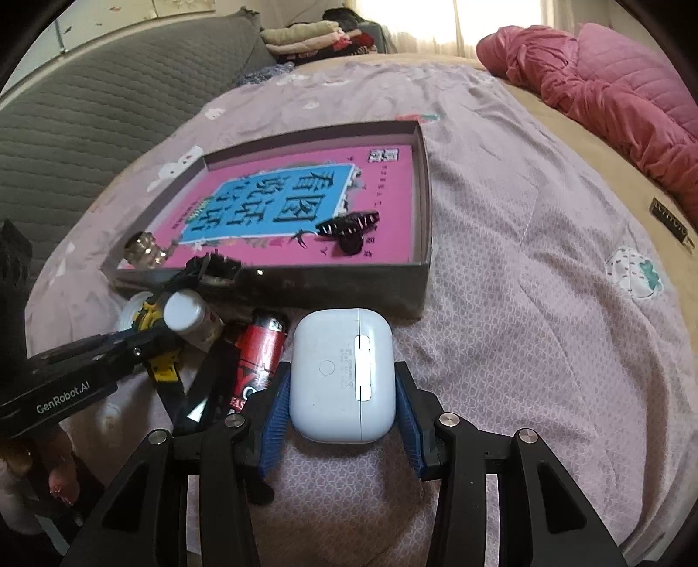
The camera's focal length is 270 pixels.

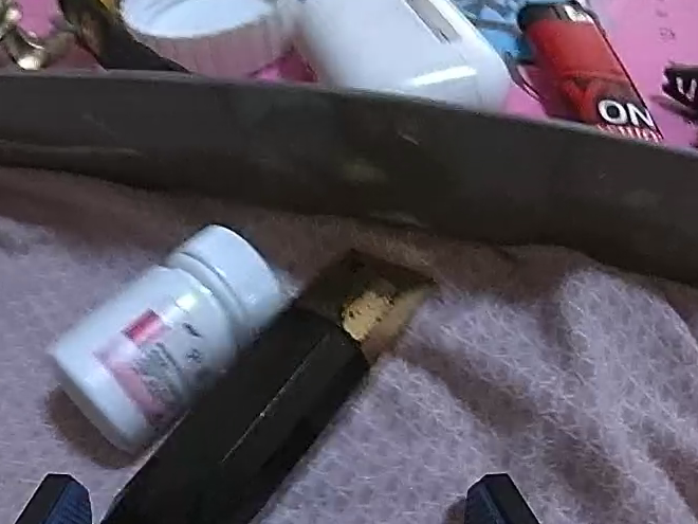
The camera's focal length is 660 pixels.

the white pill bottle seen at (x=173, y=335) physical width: 2.5 centimetres.
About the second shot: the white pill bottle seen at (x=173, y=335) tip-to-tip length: 4.9 centimetres.
